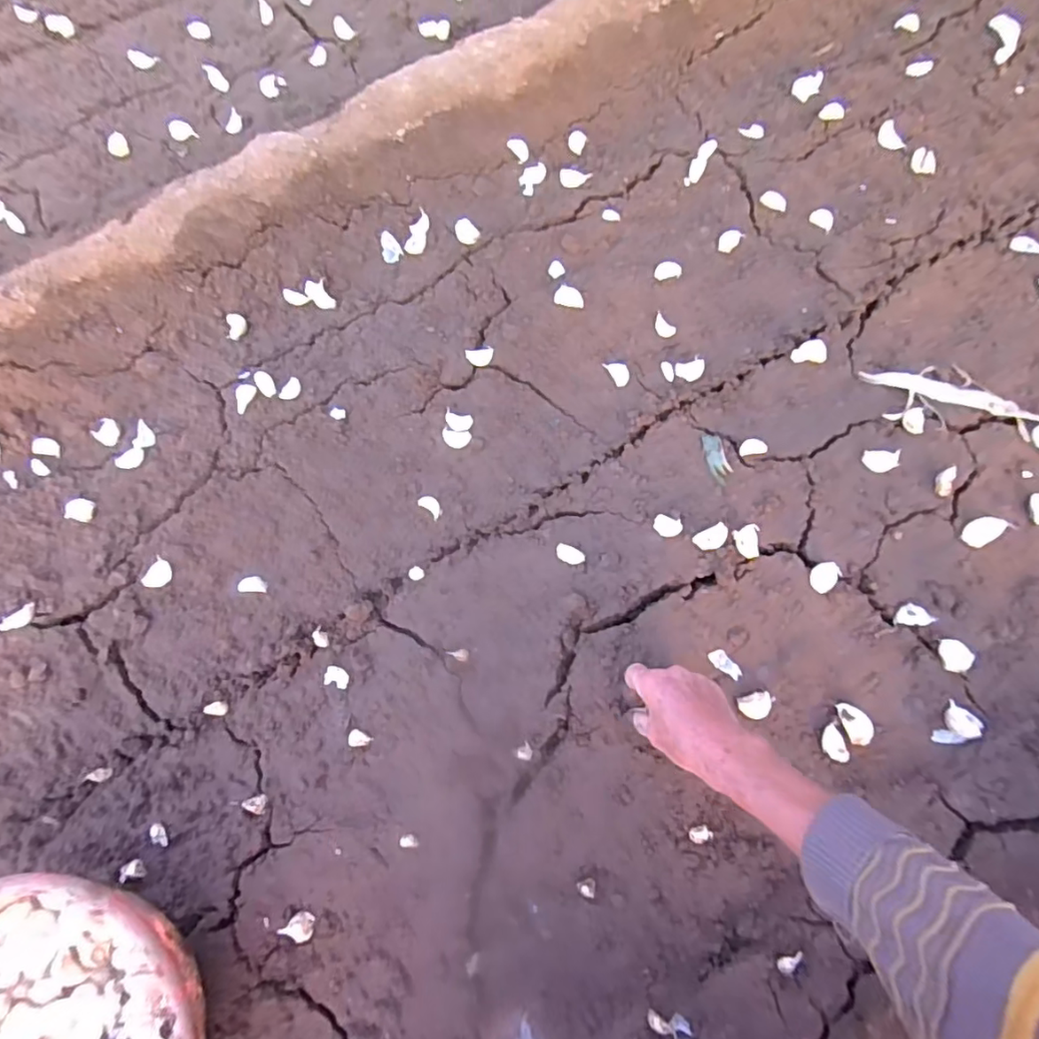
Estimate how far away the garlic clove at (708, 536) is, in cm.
60.1
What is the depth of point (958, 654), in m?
0.56
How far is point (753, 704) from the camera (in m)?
0.56
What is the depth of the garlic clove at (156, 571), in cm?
62.5
